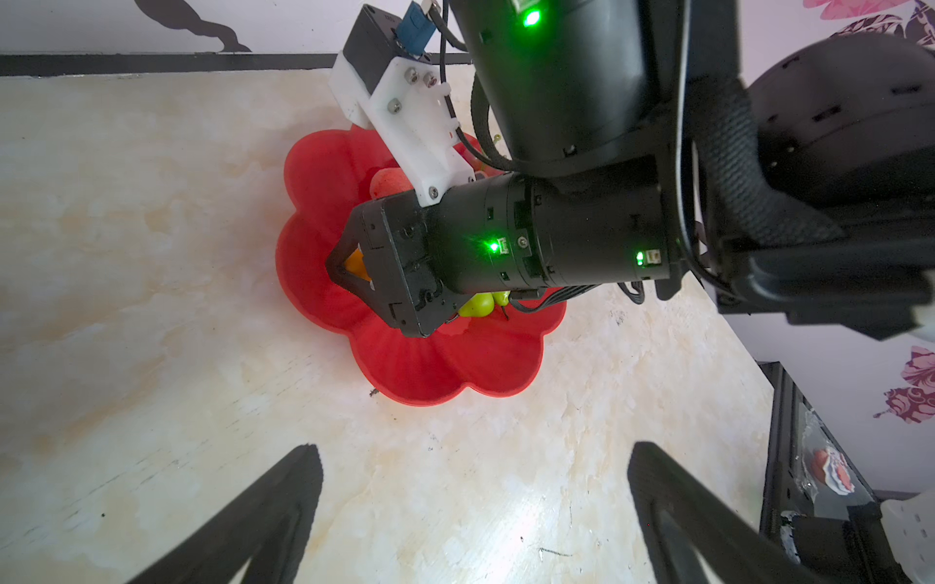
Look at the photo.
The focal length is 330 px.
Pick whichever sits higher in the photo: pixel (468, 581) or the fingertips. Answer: the fingertips
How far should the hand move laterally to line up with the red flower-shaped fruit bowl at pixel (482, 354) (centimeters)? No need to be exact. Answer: right by 1 cm
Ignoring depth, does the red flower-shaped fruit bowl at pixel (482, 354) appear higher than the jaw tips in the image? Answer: yes
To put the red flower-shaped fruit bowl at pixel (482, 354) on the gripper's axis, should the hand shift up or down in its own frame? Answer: down
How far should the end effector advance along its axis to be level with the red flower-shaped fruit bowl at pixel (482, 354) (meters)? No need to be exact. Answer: 0.16 m
